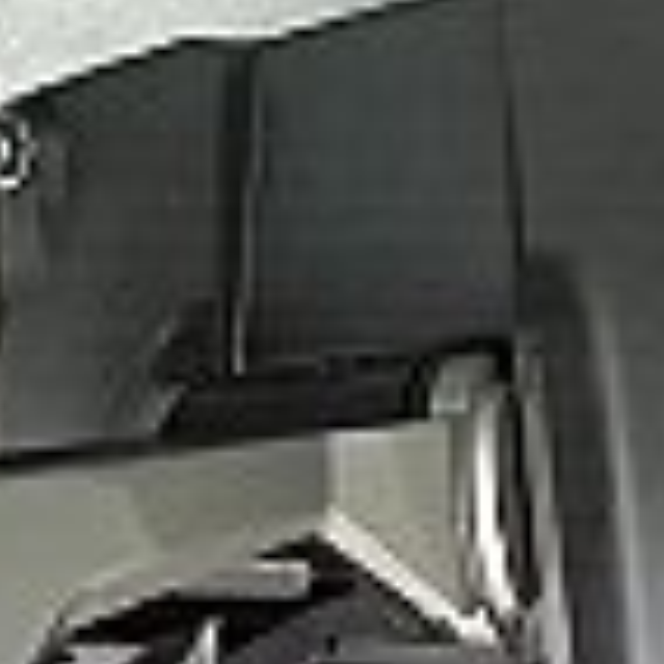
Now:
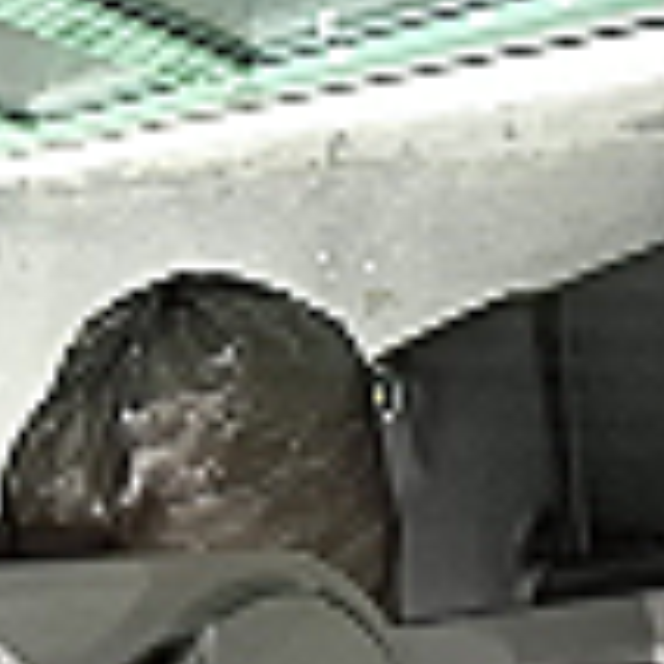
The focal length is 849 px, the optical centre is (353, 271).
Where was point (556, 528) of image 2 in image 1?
[208, 341]
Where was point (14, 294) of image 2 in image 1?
out of view
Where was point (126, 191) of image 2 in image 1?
out of view
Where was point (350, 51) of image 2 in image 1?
out of view
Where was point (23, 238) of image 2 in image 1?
out of view
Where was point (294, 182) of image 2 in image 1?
out of view
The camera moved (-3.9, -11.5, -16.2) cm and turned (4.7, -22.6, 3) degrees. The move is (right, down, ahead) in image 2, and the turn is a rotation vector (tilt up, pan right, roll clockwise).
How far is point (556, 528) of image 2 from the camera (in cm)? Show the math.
In image 1: (208, 341)
Lens distortion: small
With the camera's turn undone = (208, 341) rotated by (-4.7, 22.6, -3) degrees = (554, 413)
Parallax in y = 413 − 528 = -115 px
Pixels from centre = 413 − 271 = 142 px
Depth = (focal length × move down − pixels from centre × move ahead) ÷ parallax = (849 × (-11.5) − 142 × (-16.2)) ÷ (-115) = (-9763.5 − (-2300.4)) ÷ (-115) = -7463.1 ÷ (-115) = 64.9 cm
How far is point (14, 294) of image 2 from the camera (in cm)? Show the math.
In image 1: out of view, so can't triangulate
Depth by eye ≈ 230.6 cm
